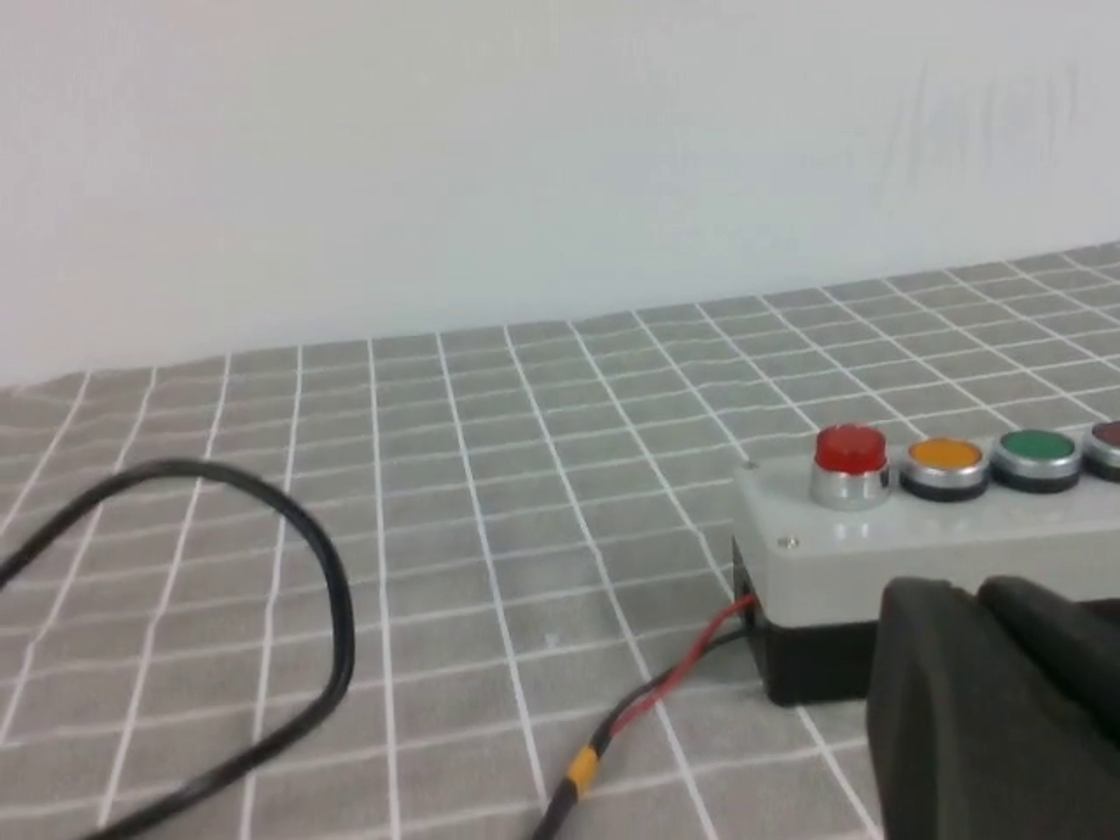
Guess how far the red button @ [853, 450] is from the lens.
37.3 centimetres
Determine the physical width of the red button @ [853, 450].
2.4 centimetres
